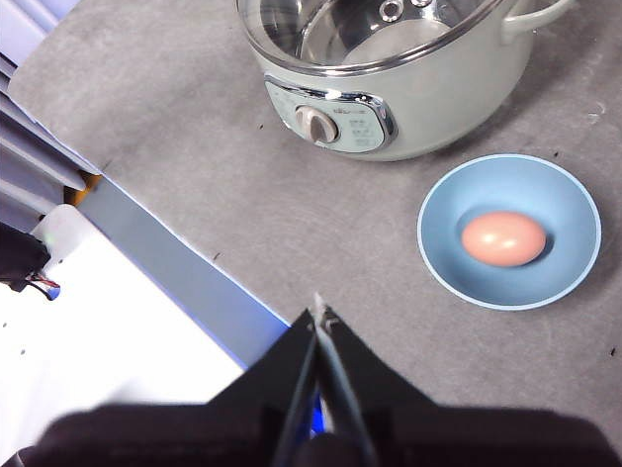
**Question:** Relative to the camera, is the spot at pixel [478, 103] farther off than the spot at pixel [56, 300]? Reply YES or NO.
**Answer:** NO

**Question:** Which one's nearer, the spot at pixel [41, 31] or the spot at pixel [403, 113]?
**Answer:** the spot at pixel [403, 113]

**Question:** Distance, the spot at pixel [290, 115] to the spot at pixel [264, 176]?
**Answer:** 10.5 cm

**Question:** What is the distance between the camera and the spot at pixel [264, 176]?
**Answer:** 47.7 cm

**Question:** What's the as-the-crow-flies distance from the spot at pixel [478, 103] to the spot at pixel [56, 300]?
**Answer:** 49.2 cm

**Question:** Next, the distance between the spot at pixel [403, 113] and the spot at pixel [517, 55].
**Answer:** 10.2 cm

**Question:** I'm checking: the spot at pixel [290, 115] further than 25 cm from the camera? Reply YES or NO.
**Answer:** YES

